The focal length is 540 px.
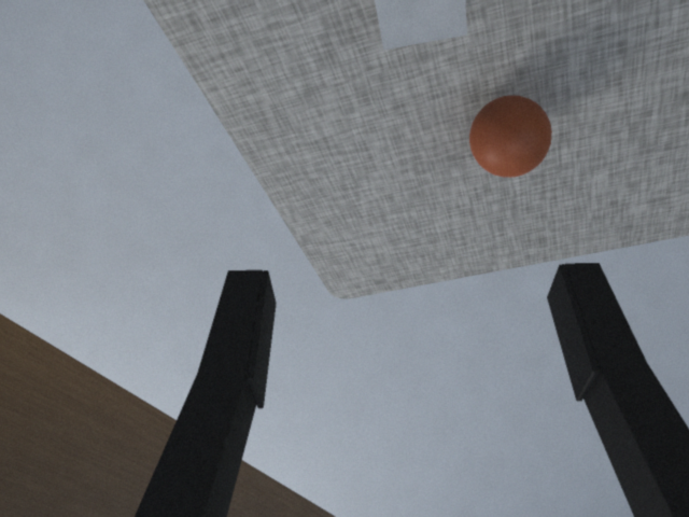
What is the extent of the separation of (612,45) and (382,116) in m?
0.123

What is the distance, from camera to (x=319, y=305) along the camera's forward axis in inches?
17.81

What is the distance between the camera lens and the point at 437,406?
59.6cm

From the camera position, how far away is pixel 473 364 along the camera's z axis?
52.2 cm

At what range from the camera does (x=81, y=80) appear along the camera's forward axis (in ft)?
0.976

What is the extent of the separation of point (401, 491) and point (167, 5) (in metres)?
0.759

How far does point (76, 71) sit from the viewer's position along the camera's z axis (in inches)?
11.56

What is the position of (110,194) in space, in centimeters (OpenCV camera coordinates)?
(-15.1, -4.1, 36.2)

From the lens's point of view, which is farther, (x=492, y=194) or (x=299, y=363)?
(x=299, y=363)

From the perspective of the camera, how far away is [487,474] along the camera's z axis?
764mm

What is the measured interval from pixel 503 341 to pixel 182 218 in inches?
11.68

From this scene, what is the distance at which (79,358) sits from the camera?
531mm

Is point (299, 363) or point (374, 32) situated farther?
point (299, 363)

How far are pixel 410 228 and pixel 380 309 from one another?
102 millimetres

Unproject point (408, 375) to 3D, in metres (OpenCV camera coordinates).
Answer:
(0.065, 0.117, 0.542)

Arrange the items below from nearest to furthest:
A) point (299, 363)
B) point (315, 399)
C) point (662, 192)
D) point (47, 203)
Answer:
point (662, 192)
point (47, 203)
point (299, 363)
point (315, 399)

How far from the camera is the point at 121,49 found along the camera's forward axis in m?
0.283
